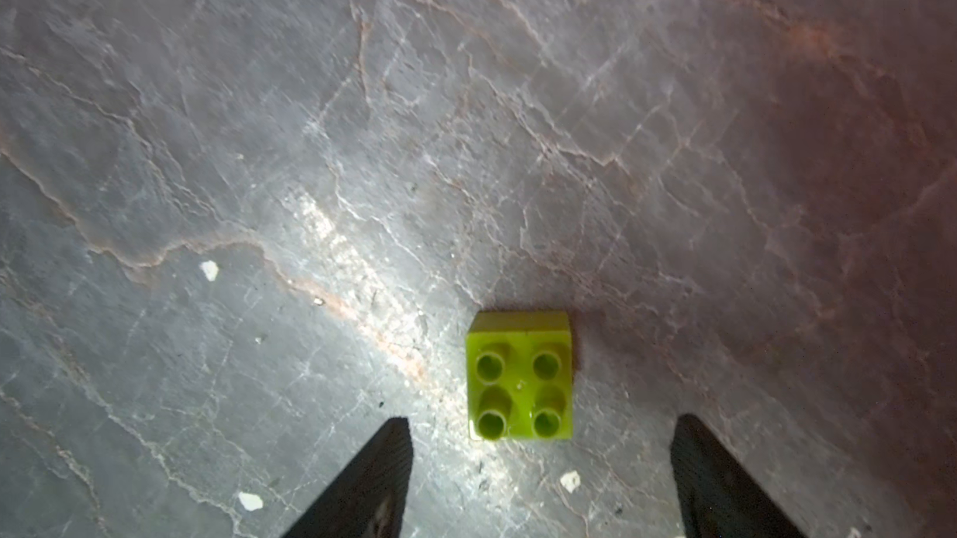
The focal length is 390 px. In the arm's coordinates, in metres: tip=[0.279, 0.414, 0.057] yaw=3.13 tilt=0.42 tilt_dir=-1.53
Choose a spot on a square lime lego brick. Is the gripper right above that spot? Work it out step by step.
Square lime lego brick: at (518, 345)
Where the gripper would land: (542, 402)
Offset right in the picture ≈ -0.007 m
Offset up in the picture ≈ 0.014 m
Picture right, in the arm's axes = (cos(yaw), sin(yaw)) = (cos(3.13), sin(3.13)) = (-1.000, 0.012)
Picture up, in the arm's axes = (-sin(yaw), cos(yaw)) = (-0.012, -1.000)
Move = offset right · picture right + offset up · picture up = -0.007 · (-1.000, 0.012) + 0.014 · (-0.012, -1.000) = (0.007, -0.014) m
New position = tip + move = (0.279, 0.414) + (0.007, -0.014) = (0.286, 0.400) m
Distance to move = √(0.007² + (-0.014)²) = 0.016 m
Lined up (within 0.02 m)? 0.016 < 0.02, so yes
